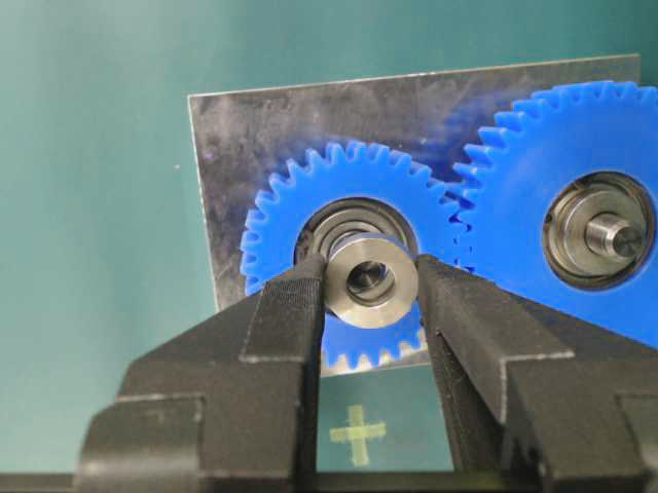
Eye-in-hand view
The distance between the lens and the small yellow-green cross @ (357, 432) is 26.6 centimeters.
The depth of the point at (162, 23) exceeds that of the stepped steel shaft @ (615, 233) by 5.3 centimeters.
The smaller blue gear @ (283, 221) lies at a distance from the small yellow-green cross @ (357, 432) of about 12.0 centimeters.
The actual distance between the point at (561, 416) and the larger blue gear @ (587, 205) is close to 11.9 centimeters.
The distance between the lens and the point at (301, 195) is 17.9 centimeters.
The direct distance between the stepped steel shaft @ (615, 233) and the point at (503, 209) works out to 2.9 centimeters.
